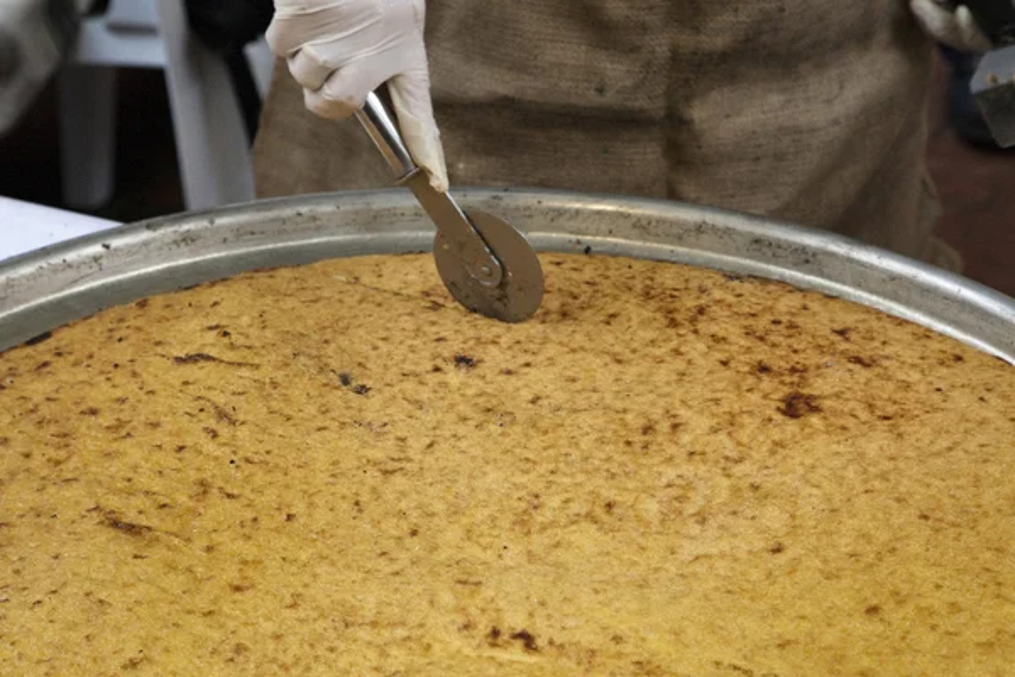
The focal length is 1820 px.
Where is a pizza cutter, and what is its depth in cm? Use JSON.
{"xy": [464, 236], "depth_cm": 124.0}
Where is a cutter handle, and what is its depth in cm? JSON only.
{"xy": [386, 137], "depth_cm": 123.5}
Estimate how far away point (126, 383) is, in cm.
120.6
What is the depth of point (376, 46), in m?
1.262
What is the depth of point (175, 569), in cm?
106.9
